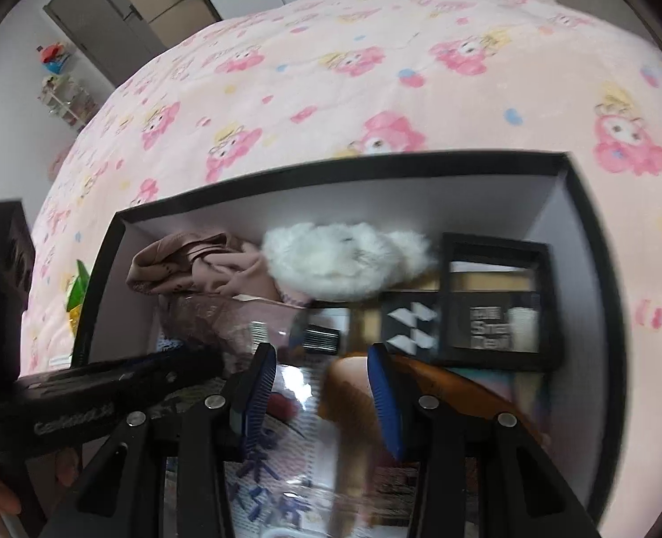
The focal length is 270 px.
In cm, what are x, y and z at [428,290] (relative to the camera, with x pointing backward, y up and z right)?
(-14.1, -1.1, 5.2)

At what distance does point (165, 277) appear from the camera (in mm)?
155

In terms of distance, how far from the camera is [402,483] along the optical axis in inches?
3.93

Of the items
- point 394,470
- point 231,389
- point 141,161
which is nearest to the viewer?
point 231,389

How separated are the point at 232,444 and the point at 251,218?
0.12m

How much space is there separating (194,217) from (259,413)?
12.5 centimetres

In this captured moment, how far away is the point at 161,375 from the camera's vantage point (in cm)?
11.8

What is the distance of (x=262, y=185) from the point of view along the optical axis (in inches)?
5.10

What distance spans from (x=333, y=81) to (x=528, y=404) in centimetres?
34.7

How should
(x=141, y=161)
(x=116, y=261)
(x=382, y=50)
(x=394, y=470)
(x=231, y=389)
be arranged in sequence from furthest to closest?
(x=141, y=161)
(x=382, y=50)
(x=116, y=261)
(x=394, y=470)
(x=231, y=389)

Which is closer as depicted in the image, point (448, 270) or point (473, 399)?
point (473, 399)

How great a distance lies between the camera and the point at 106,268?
0.15m

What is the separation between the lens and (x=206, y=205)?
0.14 meters

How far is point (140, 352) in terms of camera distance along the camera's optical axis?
176 millimetres

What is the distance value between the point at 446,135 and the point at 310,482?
253mm

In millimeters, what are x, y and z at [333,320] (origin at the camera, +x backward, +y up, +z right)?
(-149, -28, 1)

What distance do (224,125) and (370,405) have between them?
13.92 inches

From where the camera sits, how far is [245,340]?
13.5cm

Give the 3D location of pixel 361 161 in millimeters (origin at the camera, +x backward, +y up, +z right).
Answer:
(-112, 46, 13)

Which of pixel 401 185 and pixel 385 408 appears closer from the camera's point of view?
pixel 385 408

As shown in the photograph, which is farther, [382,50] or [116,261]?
[382,50]

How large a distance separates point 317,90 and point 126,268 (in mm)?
271

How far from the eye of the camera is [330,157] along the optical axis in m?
0.22
